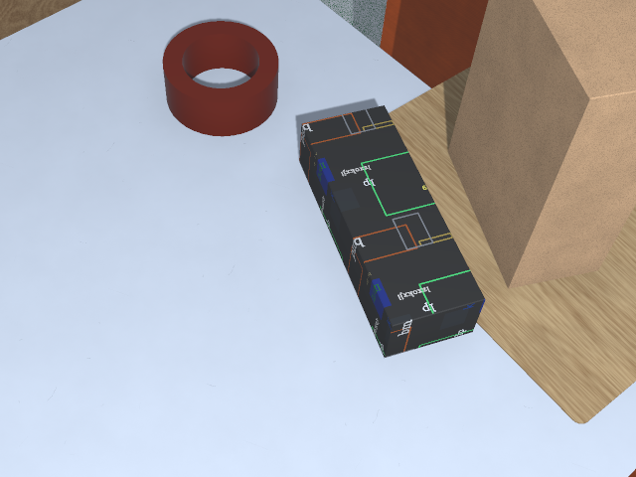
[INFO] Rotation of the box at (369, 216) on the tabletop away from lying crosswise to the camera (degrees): 71°
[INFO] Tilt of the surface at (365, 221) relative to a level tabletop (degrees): 0°
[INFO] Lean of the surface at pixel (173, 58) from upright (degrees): 90°
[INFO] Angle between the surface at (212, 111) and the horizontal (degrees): 90°
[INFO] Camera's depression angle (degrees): 55°
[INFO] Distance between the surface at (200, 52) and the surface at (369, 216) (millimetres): 277 millimeters
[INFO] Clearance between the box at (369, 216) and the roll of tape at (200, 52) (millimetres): 61 millimeters
